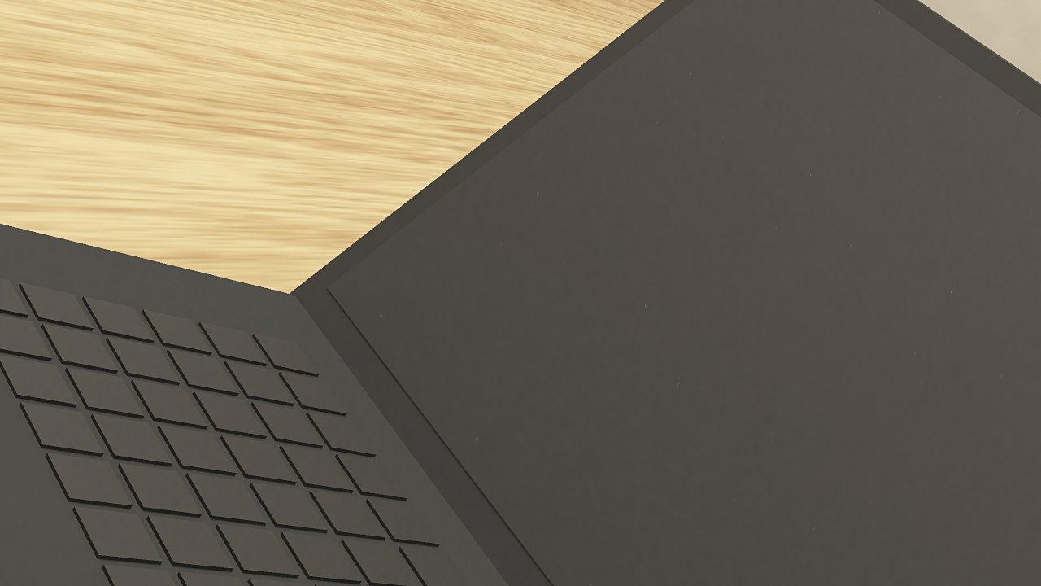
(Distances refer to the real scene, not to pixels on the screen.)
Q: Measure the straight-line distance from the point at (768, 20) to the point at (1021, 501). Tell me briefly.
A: It's about 7.4 in.
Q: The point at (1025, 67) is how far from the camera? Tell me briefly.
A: About 119.6 in.
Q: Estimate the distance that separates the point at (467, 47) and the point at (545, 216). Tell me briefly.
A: I get 22.5 in.
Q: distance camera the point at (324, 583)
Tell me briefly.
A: Approximately 16.0 in.
